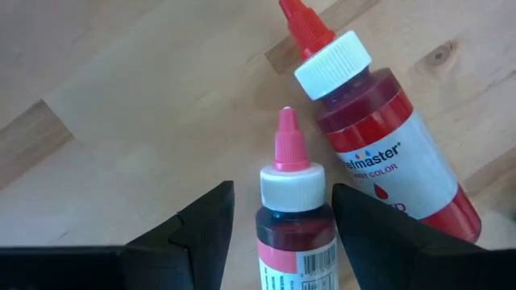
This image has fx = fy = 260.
[request] Relative to the dark red bottle near (296,232), is the larger red bottle near (372,125) up or down in the image?
[reply] up
[request] which way should the larger red bottle near (372,125) move sideways to be horizontally centered in the image? one word please.
[reply] left
[request] the move from the white cap near (343,59) to the dark red bottle near (296,232) in camera left/right, up/down, forward/back? Answer in cm. A rough figure will do.
[reply] 2 centimetres to the left / 6 centimetres down / 1 centimetre forward
[request] Based on the photo, is the white cap near (343,59) narrow enough to grip with fingers that open to 3 centimetres?
[reply] yes
